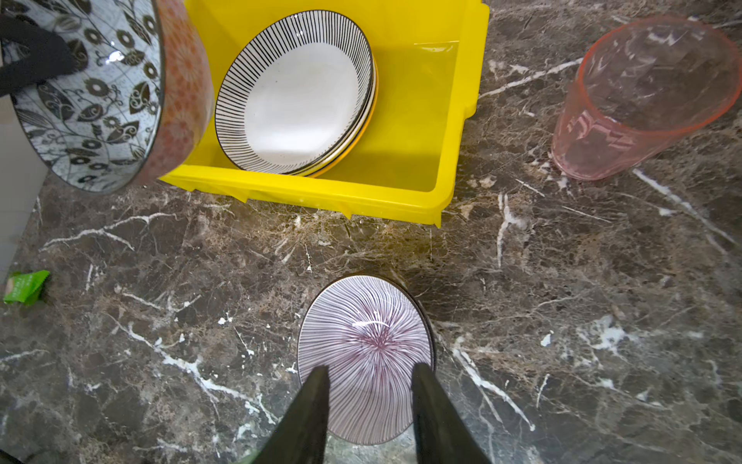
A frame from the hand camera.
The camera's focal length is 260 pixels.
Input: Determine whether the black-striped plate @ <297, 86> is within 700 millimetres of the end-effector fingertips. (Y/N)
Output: Y
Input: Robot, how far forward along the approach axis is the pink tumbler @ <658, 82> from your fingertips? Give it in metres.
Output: 0.166
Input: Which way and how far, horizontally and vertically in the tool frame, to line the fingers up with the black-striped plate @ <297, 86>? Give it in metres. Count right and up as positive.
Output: -0.090, 0.091
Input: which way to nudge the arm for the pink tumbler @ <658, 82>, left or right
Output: right
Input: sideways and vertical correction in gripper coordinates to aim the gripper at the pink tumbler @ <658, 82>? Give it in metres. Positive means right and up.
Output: 0.227, 0.092
